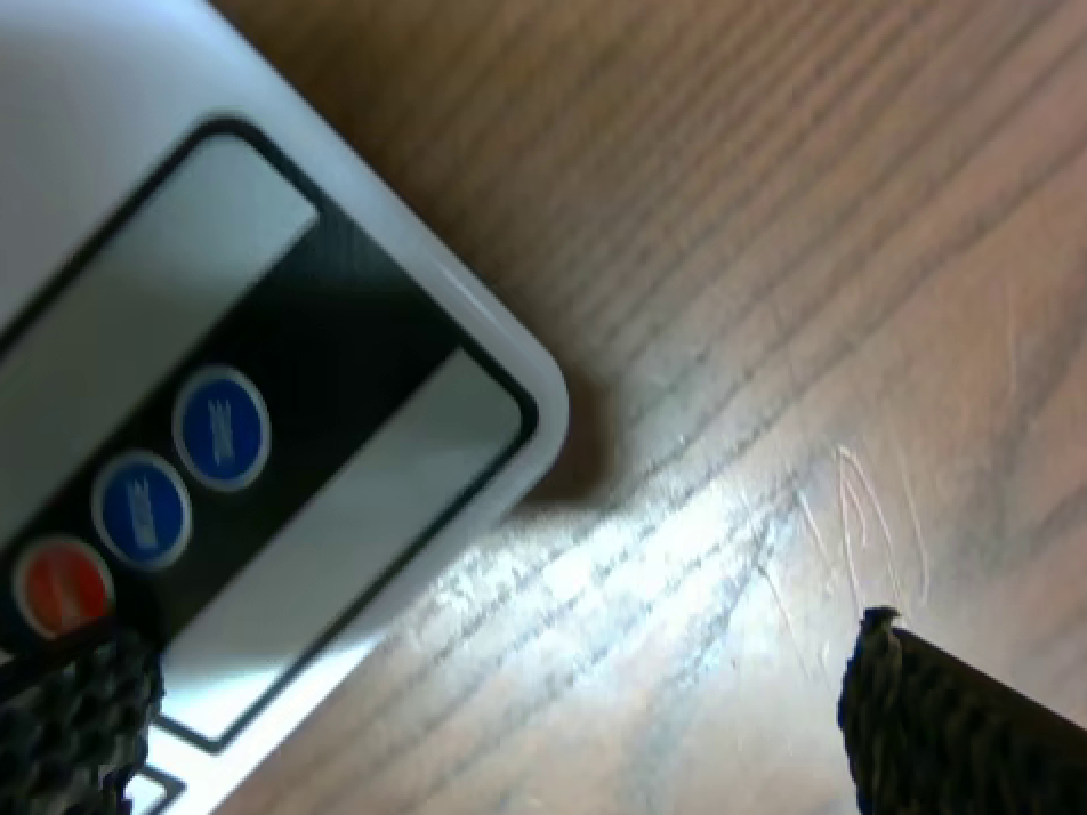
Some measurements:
Input: Measure the width of the blue MODE button seen at (142, 498) from the image. Report lengths in centimeters. Reply in plain English.
Output: About 1.2 cm.
Input: For this image, determine the depth of the blue MODE button seen at (142, 498). Report lengths in centimeters. Reply in plain English.
Output: Estimated at 8.9 cm.
